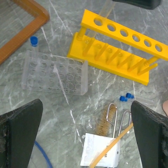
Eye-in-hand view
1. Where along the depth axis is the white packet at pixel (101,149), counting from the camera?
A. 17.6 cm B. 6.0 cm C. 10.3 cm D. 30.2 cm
D
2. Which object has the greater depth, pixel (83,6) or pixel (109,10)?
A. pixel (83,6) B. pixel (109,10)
A
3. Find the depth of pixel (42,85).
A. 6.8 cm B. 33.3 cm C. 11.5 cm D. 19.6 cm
B
